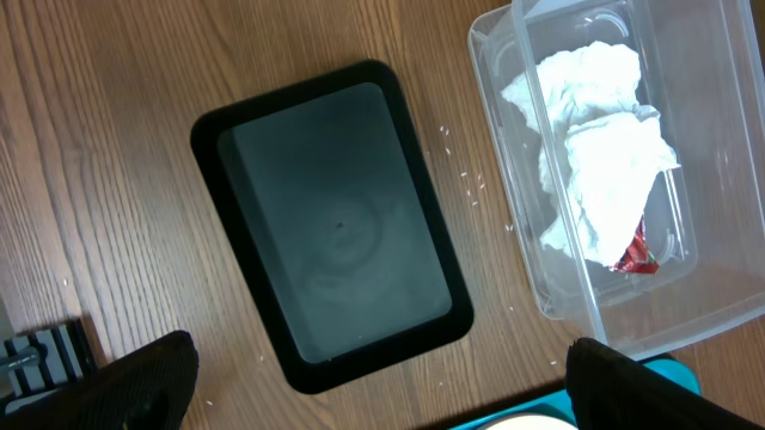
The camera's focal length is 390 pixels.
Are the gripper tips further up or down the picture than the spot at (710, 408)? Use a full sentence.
The gripper tips are further up in the picture.
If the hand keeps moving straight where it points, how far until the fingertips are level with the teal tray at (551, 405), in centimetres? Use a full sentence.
The gripper's remaining advance to be level with the teal tray is 22.2cm.
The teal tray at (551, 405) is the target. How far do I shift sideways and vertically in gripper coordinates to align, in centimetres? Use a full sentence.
In gripper coordinates, pointing the fingers straight at the teal tray at (551, 405) calls for a shift of 18.7cm to the right and 30.5cm down.
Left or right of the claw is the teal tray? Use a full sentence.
With the gripper as reference, the teal tray sits to the right.
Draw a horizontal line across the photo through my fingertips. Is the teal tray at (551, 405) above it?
No.
